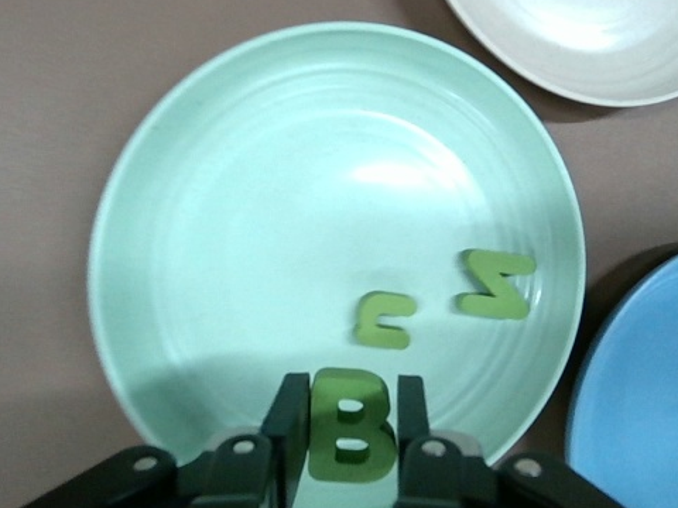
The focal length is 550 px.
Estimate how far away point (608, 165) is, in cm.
27.2
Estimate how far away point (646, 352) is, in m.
0.27
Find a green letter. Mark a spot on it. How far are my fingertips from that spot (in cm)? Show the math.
Where the fingertips would meet: pixel (352, 423), depth ≈ 16.4 cm
Green letter: pixel (352, 449), depth ≈ 14.9 cm
Ahead = object depth - fingertip depth = 14.9 - 16.4 = -1.5 cm
Right of the fingertips ≈ 0.1 cm
Down from the fingertips ≈ 0.2 cm
Distance = √(ahead² + right² + down²) = √((-1.5)² + 0.1² + 0.2²) = 1.5 cm
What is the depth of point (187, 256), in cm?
21.7
